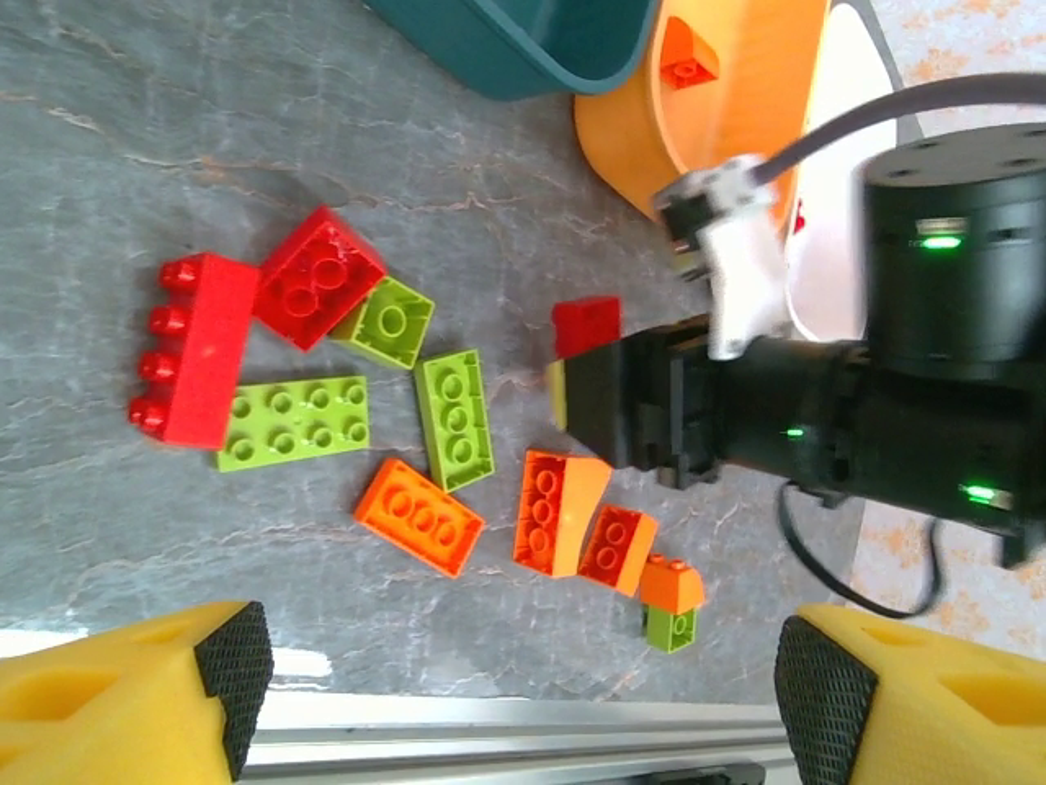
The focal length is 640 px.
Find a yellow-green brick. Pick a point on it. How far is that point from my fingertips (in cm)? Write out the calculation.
Where the fingertips would meet: pixel (523, 632), depth ~ 9.4 cm
Yellow-green brick: pixel (451, 399), depth ~ 30.6 cm
Ahead = object depth - fingertip depth = 30.6 - 9.4 = 21.2 cm
Right of the fingertips ~ -3.1 cm
Down from the fingertips ~ -3.2 cm
Distance = sqrt(ahead**2 + right**2 + down**2) = sqrt(21.2**2 + (-3.1)**2 + (-3.2)**2) = 21.7 cm
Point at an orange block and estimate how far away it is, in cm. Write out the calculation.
Position in the image: (564, 486)
Opposite edges: (550, 576), (570, 457)
Apparent span = sqrt((570 - 550)**2 + (576 - 457)**2) = 121 px
Real span ~ 6.4 cm
Depth = focal length * real span / apparent span = 640 * 6.4 / 121 = 33.9 cm
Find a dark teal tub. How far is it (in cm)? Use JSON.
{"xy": [510, 49], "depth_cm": 25.4}
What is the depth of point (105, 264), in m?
0.214
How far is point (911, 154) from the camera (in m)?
0.193
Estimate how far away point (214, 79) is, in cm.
23.3
